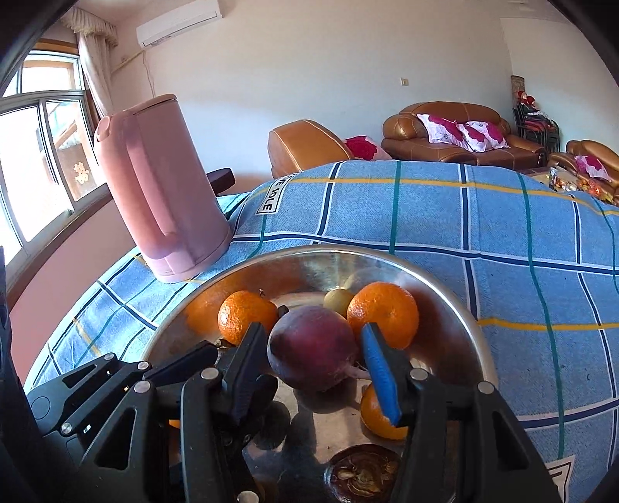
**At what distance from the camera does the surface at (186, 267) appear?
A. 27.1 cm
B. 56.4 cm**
A

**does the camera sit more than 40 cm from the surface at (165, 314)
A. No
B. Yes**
A

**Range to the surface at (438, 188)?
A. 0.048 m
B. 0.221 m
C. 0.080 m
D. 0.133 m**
B

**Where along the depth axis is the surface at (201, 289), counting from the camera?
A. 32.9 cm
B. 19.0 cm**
B

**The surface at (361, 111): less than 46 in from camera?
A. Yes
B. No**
B

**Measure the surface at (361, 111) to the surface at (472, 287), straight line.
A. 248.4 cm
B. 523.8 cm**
A

